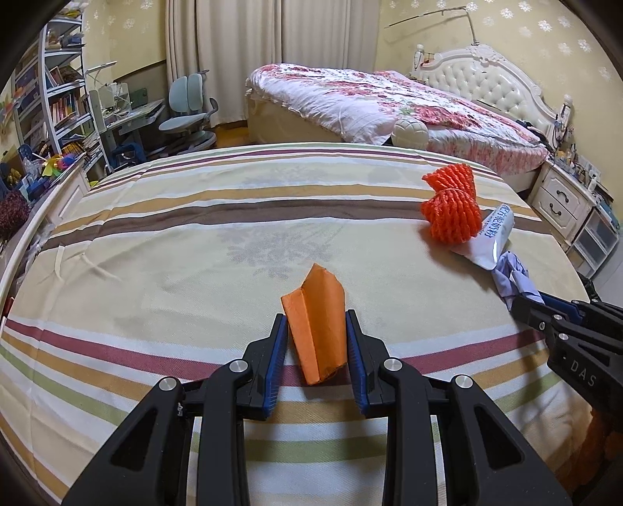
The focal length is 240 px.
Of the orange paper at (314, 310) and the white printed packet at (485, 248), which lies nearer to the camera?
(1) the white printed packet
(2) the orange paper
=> (2)
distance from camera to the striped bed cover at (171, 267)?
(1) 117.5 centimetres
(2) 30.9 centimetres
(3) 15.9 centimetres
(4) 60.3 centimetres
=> (3)
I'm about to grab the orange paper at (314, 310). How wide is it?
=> 2.7 centimetres
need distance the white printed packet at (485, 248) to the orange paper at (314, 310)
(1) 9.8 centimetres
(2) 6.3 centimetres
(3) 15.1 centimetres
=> (3)
